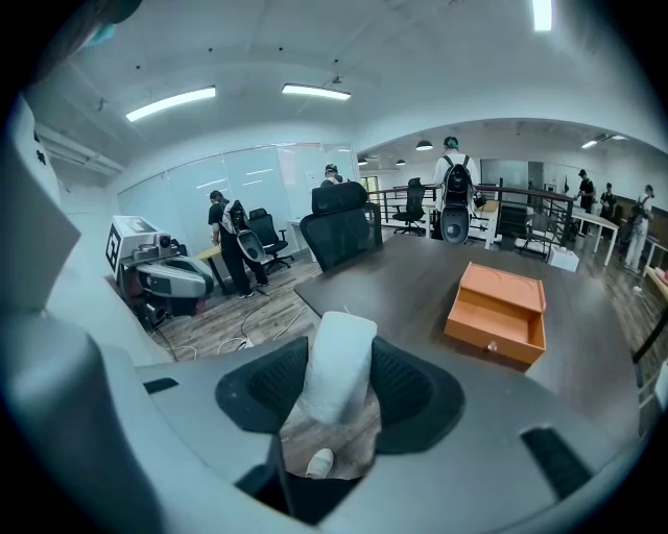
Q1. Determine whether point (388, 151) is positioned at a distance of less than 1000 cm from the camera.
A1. yes

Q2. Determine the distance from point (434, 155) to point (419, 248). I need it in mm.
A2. ~5130 mm

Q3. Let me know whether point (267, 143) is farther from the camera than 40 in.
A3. yes

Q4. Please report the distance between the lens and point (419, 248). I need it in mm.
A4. It's 779 mm away.

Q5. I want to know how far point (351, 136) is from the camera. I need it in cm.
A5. Around 355.7 cm.

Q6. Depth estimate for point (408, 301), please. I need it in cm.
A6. Point (408, 301) sits about 46.0 cm away.

